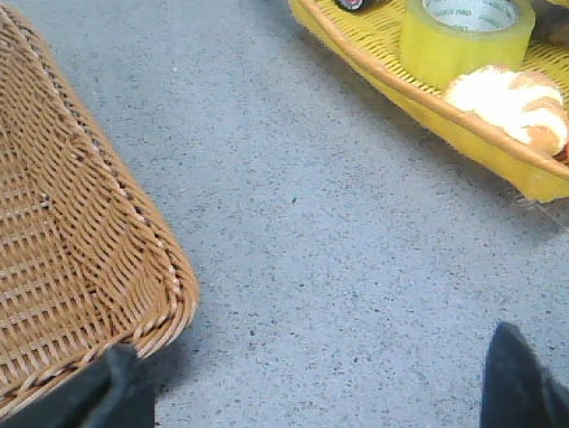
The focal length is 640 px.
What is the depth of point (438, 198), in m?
0.461
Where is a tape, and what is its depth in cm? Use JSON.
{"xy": [459, 44], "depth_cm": 51.2}
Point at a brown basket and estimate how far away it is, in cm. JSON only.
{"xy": [50, 263], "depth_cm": 37.6}
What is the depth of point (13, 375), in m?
0.327
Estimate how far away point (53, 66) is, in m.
0.416
